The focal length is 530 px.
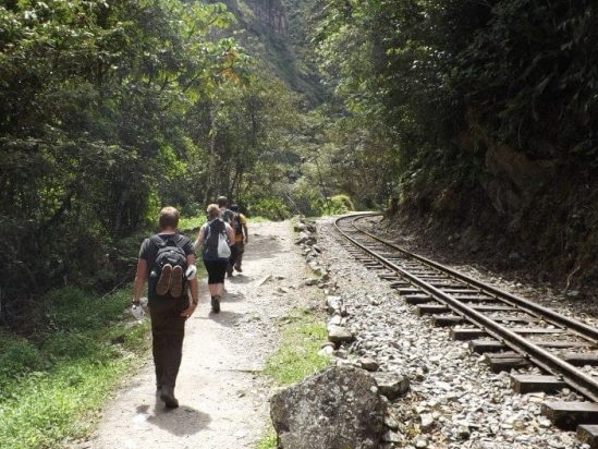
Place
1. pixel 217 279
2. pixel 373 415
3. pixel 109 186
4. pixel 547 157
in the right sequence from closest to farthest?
pixel 373 415
pixel 217 279
pixel 547 157
pixel 109 186

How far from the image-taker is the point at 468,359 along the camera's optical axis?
20.1 feet

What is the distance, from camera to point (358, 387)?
4371 mm

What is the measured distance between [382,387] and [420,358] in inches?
51.1

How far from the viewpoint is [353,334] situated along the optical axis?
7017 mm

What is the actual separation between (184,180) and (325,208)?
21.1 meters

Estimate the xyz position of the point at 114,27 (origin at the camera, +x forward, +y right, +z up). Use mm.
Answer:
(11066, -3925, 4180)

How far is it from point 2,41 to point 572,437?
9.45 m

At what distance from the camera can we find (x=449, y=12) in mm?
13465

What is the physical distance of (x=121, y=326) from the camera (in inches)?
350

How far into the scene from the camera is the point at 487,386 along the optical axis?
5.31m

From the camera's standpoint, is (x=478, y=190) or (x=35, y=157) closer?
(x=35, y=157)

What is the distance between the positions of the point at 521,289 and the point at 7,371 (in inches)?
332

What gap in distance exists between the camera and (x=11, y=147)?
964cm

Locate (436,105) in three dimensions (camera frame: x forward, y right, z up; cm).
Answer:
(1456, 366, 320)

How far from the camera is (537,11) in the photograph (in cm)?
1120

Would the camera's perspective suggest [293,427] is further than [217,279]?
No

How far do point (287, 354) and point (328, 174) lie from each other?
3973 cm

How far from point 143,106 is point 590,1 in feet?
38.0

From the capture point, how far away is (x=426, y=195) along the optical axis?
1881 centimetres

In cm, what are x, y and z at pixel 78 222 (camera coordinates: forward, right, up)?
(1360, -585, 4)

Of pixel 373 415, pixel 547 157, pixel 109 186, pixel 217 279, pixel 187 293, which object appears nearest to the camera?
pixel 373 415
